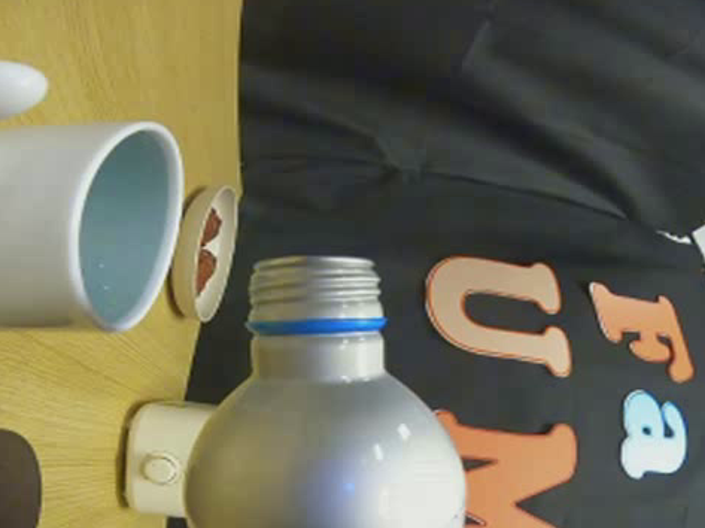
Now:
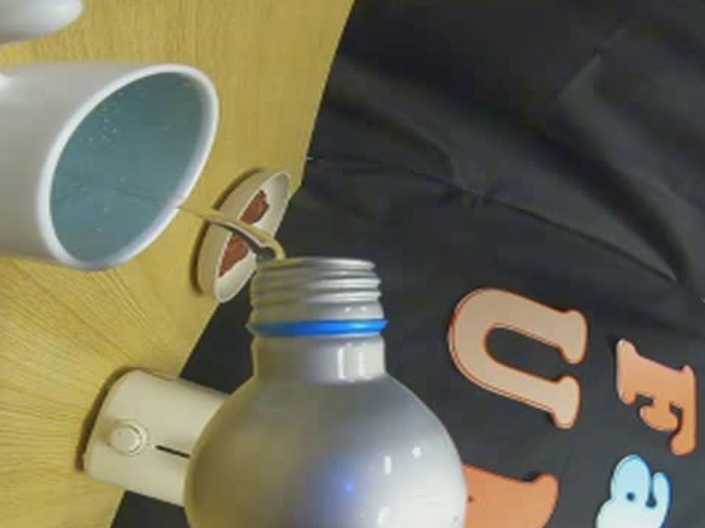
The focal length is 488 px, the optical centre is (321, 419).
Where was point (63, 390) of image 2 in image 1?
[90, 436]
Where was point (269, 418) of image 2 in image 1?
moved
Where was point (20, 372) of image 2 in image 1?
[49, 428]
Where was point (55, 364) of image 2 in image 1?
[77, 414]
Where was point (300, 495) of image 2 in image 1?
moved
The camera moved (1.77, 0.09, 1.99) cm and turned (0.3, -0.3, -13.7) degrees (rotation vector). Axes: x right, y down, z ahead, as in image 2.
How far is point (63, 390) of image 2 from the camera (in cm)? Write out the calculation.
In image 1: (90, 436)
Lens distortion: too large to triangulate
Depth by eye ~ 32.6 cm
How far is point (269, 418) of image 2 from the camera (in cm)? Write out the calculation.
In image 1: it moved, so can't triangulate
Depth by eye ~ 9.9 cm
